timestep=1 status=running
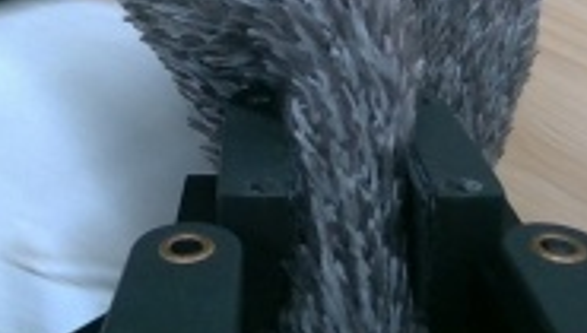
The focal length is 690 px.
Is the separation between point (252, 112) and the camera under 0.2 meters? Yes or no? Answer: yes
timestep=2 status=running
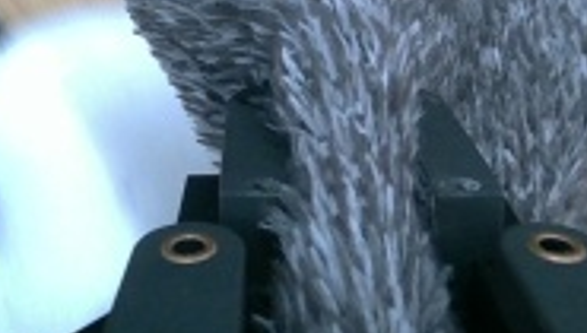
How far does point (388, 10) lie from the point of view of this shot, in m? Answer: 0.093
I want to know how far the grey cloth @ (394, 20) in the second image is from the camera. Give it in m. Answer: 0.093
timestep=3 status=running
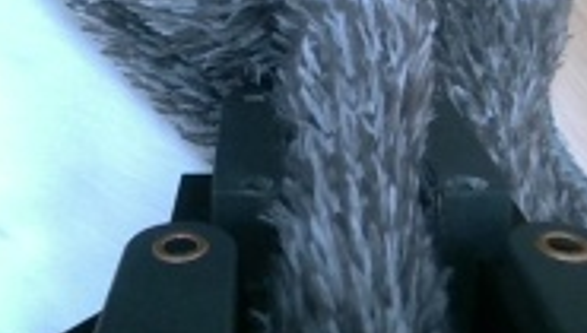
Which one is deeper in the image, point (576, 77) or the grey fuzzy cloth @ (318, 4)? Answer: point (576, 77)
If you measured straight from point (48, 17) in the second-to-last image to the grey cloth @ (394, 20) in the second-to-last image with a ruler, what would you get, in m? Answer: 0.267
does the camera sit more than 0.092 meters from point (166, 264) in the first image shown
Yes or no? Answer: no
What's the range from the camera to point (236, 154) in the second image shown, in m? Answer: 0.087
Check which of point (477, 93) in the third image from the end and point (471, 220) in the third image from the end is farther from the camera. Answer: point (477, 93) in the third image from the end
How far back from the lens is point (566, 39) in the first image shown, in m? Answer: 0.313
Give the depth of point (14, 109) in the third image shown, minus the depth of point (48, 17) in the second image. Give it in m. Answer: -0.192
